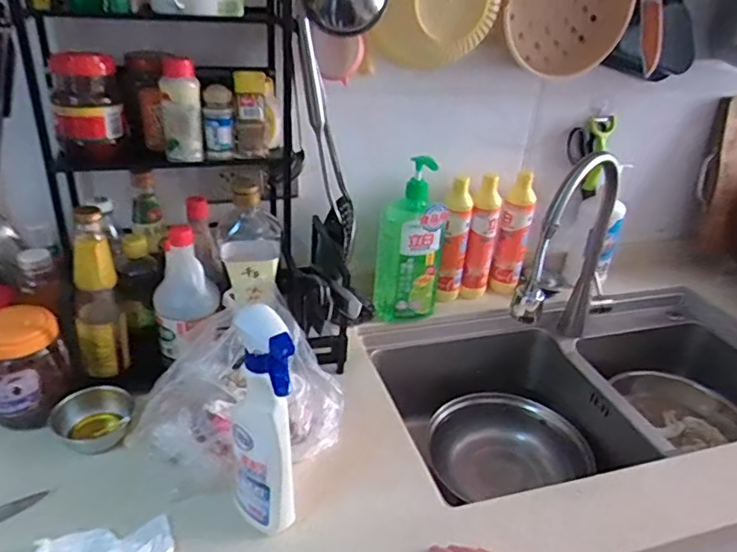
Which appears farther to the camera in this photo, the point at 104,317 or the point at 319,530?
the point at 104,317

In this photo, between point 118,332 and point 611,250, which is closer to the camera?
point 118,332

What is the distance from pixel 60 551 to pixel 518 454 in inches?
28.95

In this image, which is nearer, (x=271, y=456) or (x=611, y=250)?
(x=271, y=456)

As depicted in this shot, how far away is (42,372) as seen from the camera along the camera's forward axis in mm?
724

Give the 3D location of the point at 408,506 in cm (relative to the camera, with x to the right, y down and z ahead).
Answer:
(4.8, 27.6, 69.0)

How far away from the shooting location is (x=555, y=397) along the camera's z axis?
1.06m

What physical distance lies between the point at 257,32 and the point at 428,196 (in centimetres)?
36.6

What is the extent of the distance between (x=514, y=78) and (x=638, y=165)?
581 millimetres

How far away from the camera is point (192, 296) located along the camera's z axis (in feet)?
2.52

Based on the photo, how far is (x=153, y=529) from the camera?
61.8 cm

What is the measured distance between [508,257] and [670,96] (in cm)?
45.9

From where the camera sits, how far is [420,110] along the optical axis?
0.96 meters

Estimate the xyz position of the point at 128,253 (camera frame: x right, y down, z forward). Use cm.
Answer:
(-33.5, -3.2, 79.7)

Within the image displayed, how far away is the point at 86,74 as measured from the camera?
688 mm

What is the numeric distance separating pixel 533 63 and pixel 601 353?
569mm

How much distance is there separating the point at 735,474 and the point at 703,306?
0.52 metres

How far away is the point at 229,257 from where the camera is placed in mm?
783

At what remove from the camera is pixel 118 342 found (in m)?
0.79

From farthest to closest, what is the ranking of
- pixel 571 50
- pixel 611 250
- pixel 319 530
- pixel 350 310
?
1. pixel 611 250
2. pixel 571 50
3. pixel 350 310
4. pixel 319 530

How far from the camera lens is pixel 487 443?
40.77 inches

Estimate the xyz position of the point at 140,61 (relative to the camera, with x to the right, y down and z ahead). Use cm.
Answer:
(-28.7, -26.9, 71.8)

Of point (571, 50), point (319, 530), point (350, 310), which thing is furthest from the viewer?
point (571, 50)
